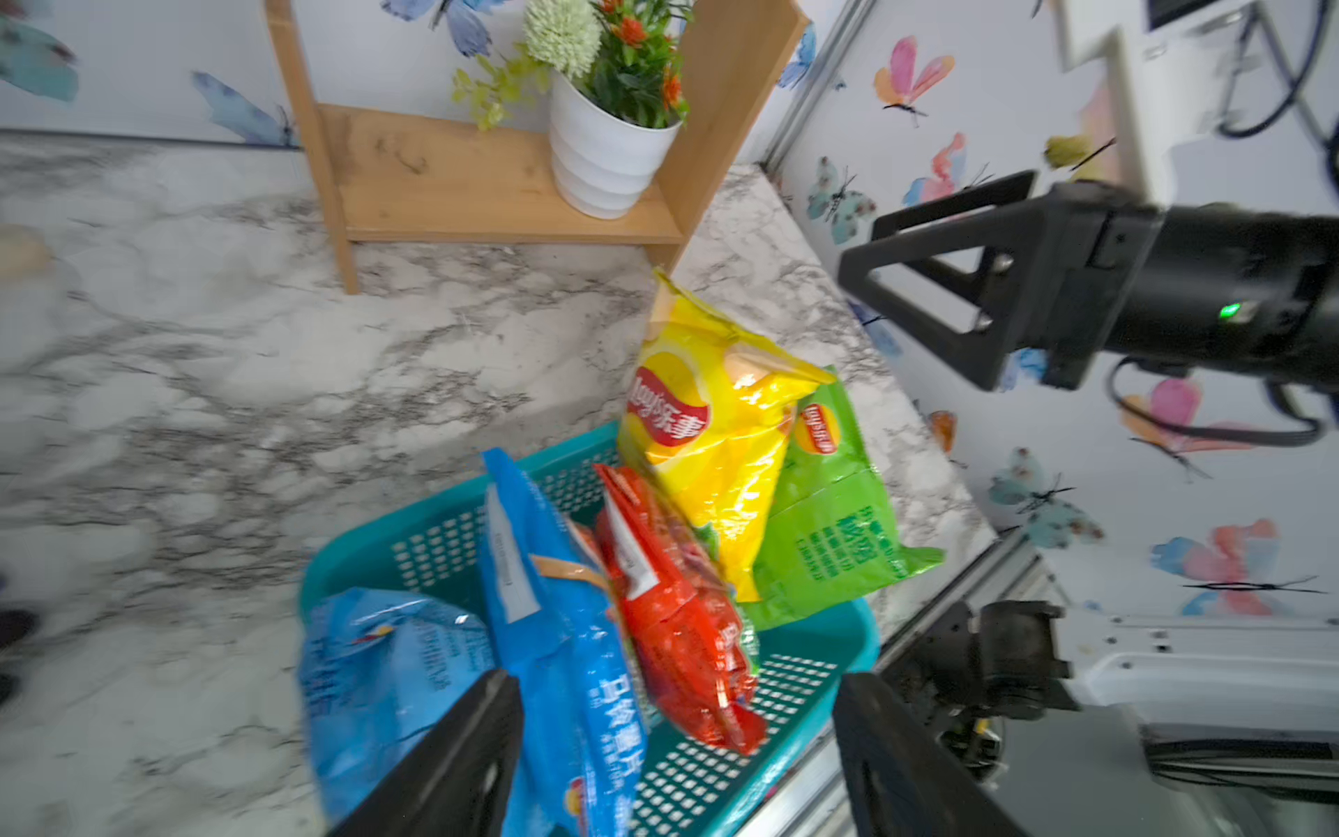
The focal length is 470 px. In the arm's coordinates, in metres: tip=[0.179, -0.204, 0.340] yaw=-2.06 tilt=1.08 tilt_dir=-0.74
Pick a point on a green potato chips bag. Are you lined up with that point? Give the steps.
Green potato chips bag: at (830, 553)
Going straight down, the gripper lands at: (548, 716)
Offset right in the picture ≈ 0.197 m
Offset up in the picture ≈ 0.099 m
Picture right, in the arm's axes = (cos(yaw), sin(yaw)) = (cos(-2.06), sin(-2.06)) = (-0.470, -0.883)
Picture up, in the arm's axes = (-sin(yaw), cos(yaw)) = (0.883, -0.470)
Move = offset right · picture right + offset up · picture up = 0.197 · (-0.470, -0.883) + 0.099 · (0.883, -0.470) = (-0.005, -0.220) m
New position = tip + move = (0.179, -0.204) + (-0.005, -0.220) = (0.174, -0.424) m
Length of the move = √((-0.005)² + (-0.220)²) = 0.220 m
Lined up (within 0.02 m)? 0.220 ≥ 0.02, so no
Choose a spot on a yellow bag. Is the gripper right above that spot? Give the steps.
Yellow bag: at (718, 385)
Going straight down, the gripper lands at: (548, 716)
Offset right in the picture ≈ 0.078 m
Offset up in the picture ≈ 0.168 m
Picture right, in the arm's axes = (cos(yaw), sin(yaw)) = (cos(-2.06), sin(-2.06)) = (-0.470, -0.883)
Picture up, in the arm's axes = (-sin(yaw), cos(yaw)) = (0.883, -0.470)
Move = offset right · picture right + offset up · picture up = 0.078 · (-0.470, -0.883) + 0.168 · (0.883, -0.470) = (0.112, -0.148) m
New position = tip + move = (0.179, -0.204) + (0.112, -0.148) = (0.291, -0.352) m
Length of the move = √(0.112² + (-0.148)²) = 0.186 m
Lined up (within 0.02 m)? 0.186 ≥ 0.02, so no
